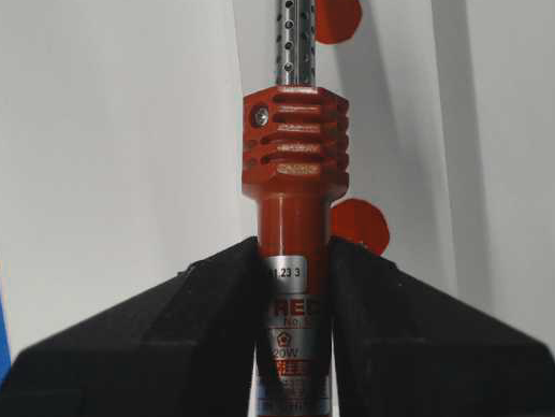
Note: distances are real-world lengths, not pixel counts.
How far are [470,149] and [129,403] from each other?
163 millimetres

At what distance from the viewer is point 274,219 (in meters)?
0.152

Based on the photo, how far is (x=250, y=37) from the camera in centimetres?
20.4

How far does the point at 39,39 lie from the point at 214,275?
0.452 ft

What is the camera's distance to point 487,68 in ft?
0.697

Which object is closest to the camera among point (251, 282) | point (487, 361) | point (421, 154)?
point (487, 361)

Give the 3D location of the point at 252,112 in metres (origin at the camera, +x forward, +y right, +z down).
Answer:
(0.156, -0.005, -0.021)

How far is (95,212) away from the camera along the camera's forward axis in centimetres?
21.9

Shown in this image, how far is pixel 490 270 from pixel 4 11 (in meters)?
0.171

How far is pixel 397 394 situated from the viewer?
74mm

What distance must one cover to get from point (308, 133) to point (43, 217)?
0.108m

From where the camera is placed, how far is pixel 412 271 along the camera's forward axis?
197 millimetres

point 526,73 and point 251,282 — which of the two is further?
point 526,73

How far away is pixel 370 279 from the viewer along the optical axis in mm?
114

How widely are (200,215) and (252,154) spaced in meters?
0.066

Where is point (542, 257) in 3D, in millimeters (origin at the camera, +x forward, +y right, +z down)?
(211, 81, 15)

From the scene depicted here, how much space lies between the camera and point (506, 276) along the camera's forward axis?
8.33 inches

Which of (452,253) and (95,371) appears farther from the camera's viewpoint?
(452,253)

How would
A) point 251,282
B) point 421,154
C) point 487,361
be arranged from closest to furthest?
point 487,361, point 251,282, point 421,154

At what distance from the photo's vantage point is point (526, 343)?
0.079 meters

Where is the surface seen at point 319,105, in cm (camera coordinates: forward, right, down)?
(15.3, 0.9, -2.2)

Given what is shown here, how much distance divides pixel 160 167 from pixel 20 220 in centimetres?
4.7
